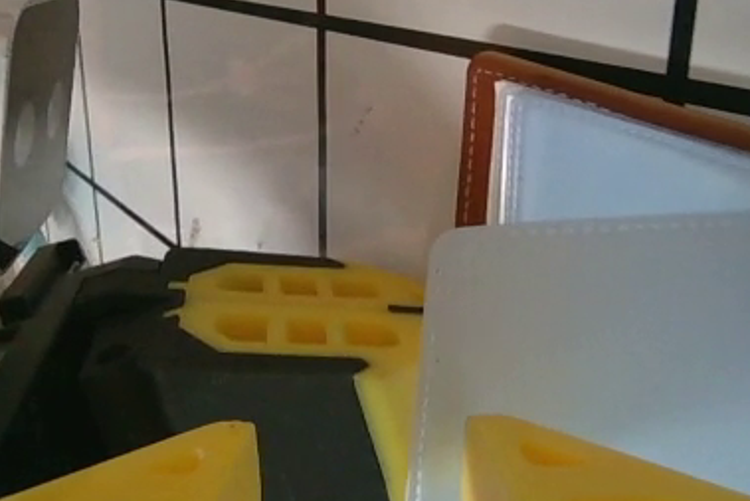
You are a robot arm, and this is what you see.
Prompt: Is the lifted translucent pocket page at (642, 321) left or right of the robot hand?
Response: Right, I think.

